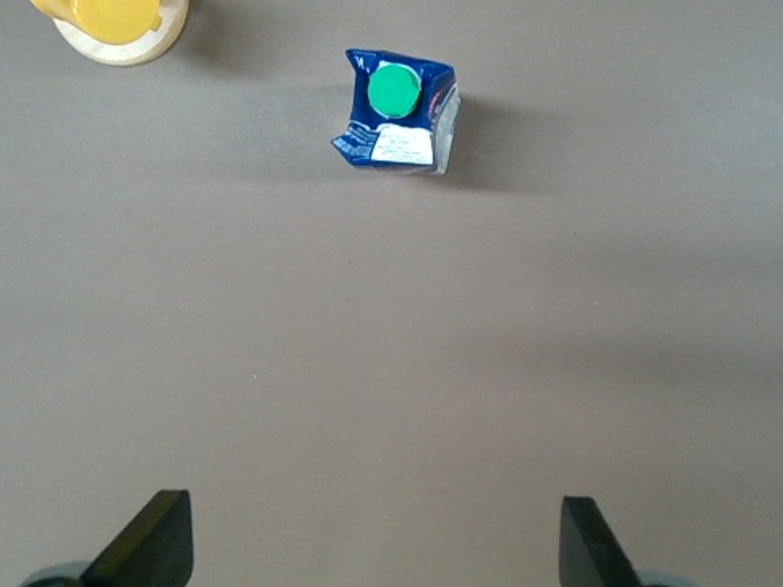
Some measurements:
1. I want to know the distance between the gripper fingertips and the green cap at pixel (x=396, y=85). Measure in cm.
about 29.0 centimetres
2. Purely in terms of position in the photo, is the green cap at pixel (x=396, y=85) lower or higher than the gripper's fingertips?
higher
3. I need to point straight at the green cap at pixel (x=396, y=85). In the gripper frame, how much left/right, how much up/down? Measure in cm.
left 0.3 centimetres / up 17.0 centimetres
